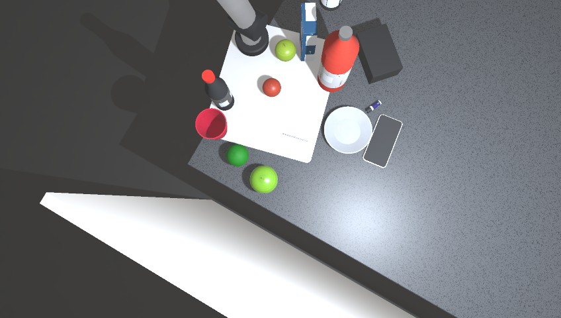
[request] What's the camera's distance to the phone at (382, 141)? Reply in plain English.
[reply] The phone at (382, 141) lies at roughly 1.104 meters from the camera.
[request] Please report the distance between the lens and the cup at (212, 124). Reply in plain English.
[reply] The depth at the cup at (212, 124) is 1.131 meters.
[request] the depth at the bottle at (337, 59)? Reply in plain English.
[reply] Seen from the camera, the bottle at (337, 59) lies at a depth of 0.894 meters.
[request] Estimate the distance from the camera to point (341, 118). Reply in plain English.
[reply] The estimated depth of point (341, 118) from the camera is 1.120 meters.
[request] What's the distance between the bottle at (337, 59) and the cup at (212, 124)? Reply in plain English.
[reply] The segment joining the bottle at (337, 59) and the cup at (212, 124) has a length of 0.443 meters.
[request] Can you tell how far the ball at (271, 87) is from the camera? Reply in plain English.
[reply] In this image, the depth of the ball at (271, 87) is roughly 1.085 meters.
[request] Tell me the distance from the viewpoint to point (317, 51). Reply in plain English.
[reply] Point (317, 51) sits 1.152 meters from the camera.
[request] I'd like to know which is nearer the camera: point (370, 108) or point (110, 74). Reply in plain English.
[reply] Between point (370, 108) and point (110, 74), the one more in the foreground is point (370, 108).
